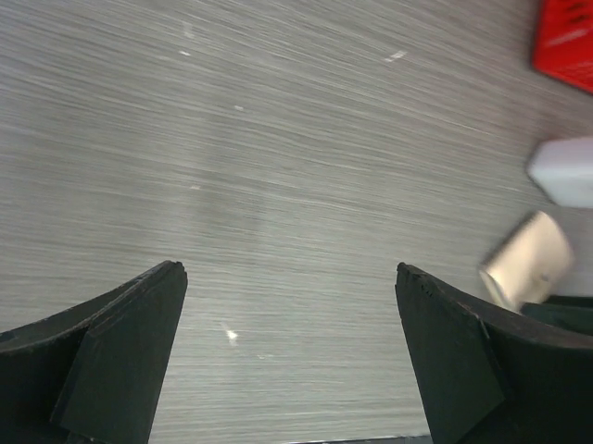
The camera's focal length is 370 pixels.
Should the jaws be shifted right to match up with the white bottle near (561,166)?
Yes.

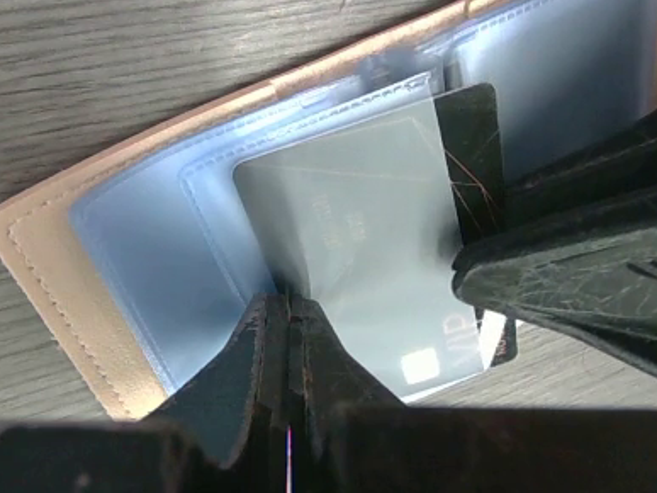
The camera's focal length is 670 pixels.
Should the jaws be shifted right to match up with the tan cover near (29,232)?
No.

